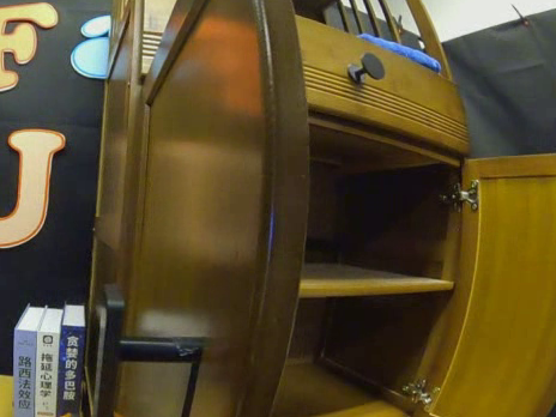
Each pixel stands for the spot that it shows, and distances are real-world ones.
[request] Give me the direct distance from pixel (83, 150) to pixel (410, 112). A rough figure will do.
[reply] approx 33 cm
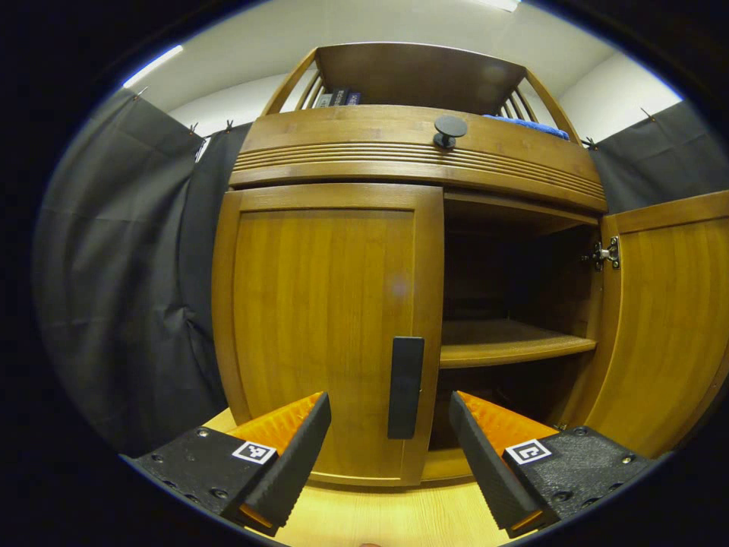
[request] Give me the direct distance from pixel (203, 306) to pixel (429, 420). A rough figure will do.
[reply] approx 97 cm
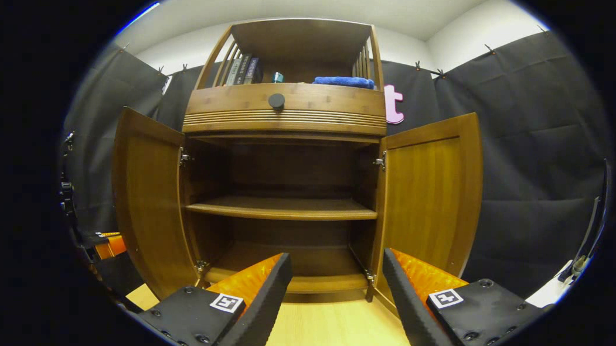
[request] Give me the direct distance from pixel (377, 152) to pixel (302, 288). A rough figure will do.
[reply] approx 58 cm
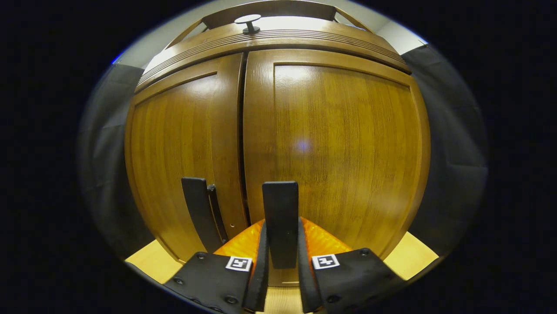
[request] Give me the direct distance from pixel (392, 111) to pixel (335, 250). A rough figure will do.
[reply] approx 20 cm
